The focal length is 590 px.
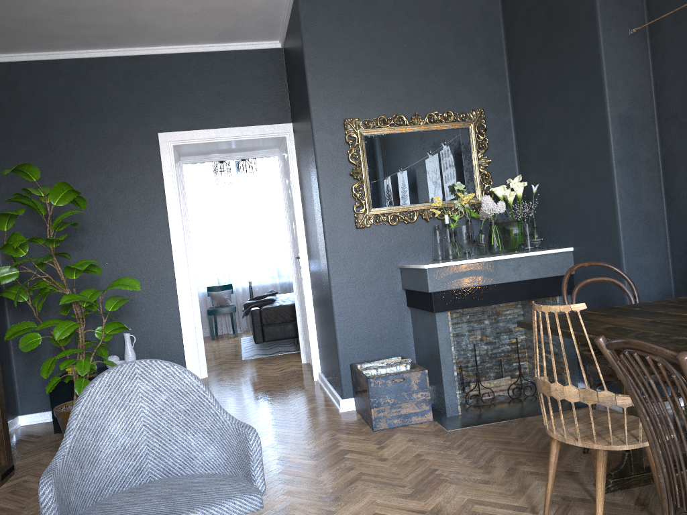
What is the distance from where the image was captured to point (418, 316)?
4.07 meters

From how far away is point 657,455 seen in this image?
1.56 metres

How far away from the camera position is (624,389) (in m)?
2.48

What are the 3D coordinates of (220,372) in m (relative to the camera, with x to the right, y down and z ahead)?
(-1.29, 1.10, 6.21)

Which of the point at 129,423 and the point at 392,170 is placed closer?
the point at 129,423

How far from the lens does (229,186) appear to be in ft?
31.4

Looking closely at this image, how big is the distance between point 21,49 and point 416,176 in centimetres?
331

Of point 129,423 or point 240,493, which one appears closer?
point 240,493

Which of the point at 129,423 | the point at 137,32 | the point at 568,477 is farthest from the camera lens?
the point at 137,32

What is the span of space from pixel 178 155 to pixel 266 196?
4.03 m

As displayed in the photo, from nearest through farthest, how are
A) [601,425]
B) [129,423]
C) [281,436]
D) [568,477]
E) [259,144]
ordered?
[129,423], [601,425], [568,477], [281,436], [259,144]

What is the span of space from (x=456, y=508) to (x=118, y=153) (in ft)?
13.0

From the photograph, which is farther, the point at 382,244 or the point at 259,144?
the point at 259,144

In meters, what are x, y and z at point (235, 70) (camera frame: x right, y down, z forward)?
(-0.93, -1.70, 5.15)

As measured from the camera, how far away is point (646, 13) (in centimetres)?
335

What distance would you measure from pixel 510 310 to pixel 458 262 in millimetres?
917

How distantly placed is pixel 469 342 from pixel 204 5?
3107 millimetres

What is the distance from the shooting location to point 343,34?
13.7 ft

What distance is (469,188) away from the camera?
14.2ft

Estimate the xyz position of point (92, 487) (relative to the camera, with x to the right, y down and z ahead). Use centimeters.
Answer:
(-80, 70, 189)

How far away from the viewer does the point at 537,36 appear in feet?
12.9

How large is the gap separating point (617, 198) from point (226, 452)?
8.35ft

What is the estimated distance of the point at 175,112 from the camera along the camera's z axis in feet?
16.6
